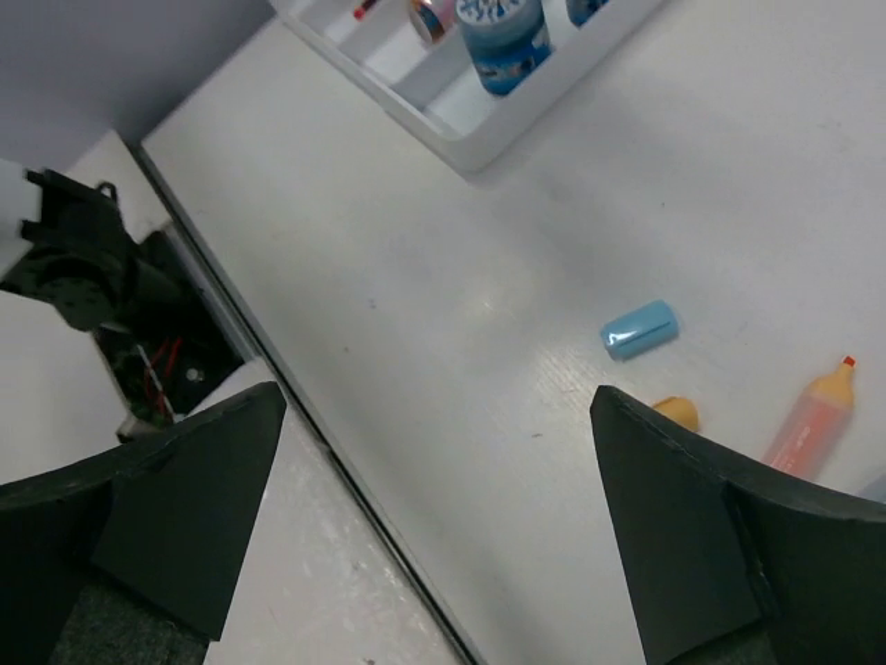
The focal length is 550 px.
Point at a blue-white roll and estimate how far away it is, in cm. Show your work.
Pixel: (505, 35)
Edge pixels: (468, 50), (548, 32)
Apparent span = √((548 - 468)² + (50 - 32)²) = 82 px
Real span ≈ 6.2 cm
Distance = focal length × real span / apparent span = 550 × 6.2 / 82 = 41.6 cm
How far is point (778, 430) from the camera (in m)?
0.30
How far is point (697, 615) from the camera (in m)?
0.09
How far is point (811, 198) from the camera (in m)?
0.34
